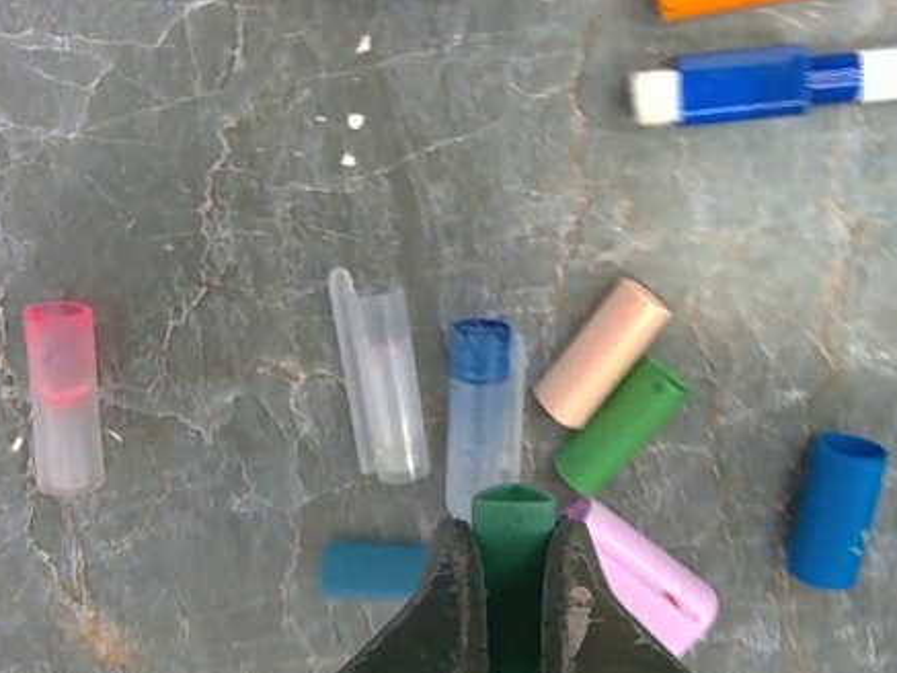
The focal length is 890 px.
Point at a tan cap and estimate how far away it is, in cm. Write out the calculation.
Location: (631, 317)
Endpoints: (553, 415), (650, 293)
Apparent size = √((650 − 553)² + (415 − 293)²) = 156 px
Real size ≈ 3.1 cm
Depth = focal length × real size / apparent size = 890 × 3.1 / 156 = 17.7 cm
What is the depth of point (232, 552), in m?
0.201
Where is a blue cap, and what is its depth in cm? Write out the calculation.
Location: (848, 460)
Endpoints: (817, 587), (855, 436)
Apparent size = √((855 − 817)² + (587 − 436)²) = 156 px
Real size ≈ 3.3 cm
Depth = focal length × real size / apparent size = 890 × 3.3 / 156 = 18.8 cm
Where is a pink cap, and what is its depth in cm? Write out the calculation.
Location: (661, 589)
Endpoints: (569, 505), (705, 633)
Apparent size = √((705 − 569)² + (633 − 505)²) = 187 px
Real size ≈ 4.0 cm
Depth = focal length × real size / apparent size = 890 × 4.0 / 187 = 19.0 cm
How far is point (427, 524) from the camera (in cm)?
19.8
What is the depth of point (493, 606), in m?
0.104
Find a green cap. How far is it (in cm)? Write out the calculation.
Location: (643, 405)
Endpoints: (569, 485), (672, 371)
Apparent size = √((672 − 569)² + (485 − 371)²) = 154 px
Real size ≈ 3.1 cm
Depth = focal length × real size / apparent size = 890 × 3.1 / 154 = 17.9 cm
